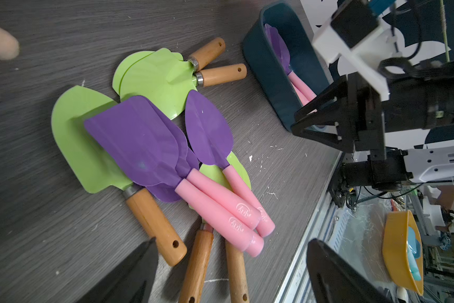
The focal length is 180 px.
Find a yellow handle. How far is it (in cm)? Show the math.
Pixel: (143, 205)
Edge pixels: (135, 193), (180, 260)
Size in pixels = sqrt((180 - 135)**2 + (260 - 193)**2) = 81 px
True size ~ 7.7 cm
Depth = focal length * true size / size in pixels = 180 * 7.7 / 81 = 17.1 cm
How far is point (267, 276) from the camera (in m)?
0.284
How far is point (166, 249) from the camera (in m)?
0.173
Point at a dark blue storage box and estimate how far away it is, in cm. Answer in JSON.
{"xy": [277, 14], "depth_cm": 36.1}
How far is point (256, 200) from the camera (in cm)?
23.9
